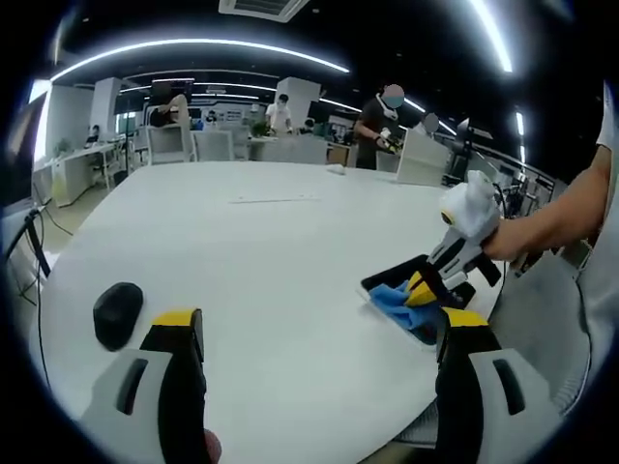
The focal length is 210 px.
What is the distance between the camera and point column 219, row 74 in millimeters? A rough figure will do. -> 3673mm
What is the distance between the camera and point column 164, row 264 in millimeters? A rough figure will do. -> 279mm
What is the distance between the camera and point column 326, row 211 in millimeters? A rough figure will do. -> 651mm
